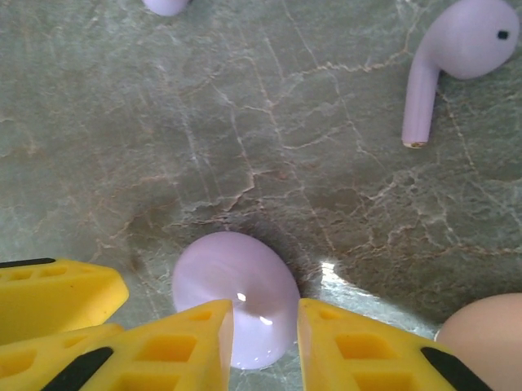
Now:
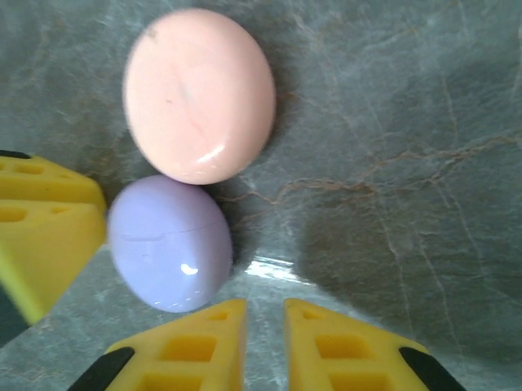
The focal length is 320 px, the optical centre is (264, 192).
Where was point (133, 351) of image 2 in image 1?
on the gripper
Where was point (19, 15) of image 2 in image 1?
[213, 148]
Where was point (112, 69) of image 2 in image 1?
[370, 252]
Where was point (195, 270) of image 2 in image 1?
moved
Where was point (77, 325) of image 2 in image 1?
out of view
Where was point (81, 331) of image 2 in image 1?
out of view
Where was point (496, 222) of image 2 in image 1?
out of view
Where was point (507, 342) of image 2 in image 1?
out of view
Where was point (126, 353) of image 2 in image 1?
on the gripper
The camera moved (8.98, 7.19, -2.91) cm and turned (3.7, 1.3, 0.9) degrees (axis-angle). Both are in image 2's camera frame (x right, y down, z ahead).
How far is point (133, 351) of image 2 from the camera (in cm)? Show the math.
Match in image 1: it moves with the camera, so can't triangulate
Depth by eye ≈ 6.2 cm
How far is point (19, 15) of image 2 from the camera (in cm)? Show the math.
Match in image 1: (213, 148)
Lens distortion: small
Corrected for the turn = (213, 148) rotated by (-3.7, -1.3, -0.9) degrees = (205, 170)
Shift in x = 205 − 19 = 186 px
Pixels from centre = 205 − 264 = -59 px
Depth = (focal length × move right − pixels from centre × move ahead) / shift = (320 × 8.98 − (-59) × (-2.91)) / 186 = (2873.6 − 171.69) / 186 = 2701.91 / 186 = 14.5 cm
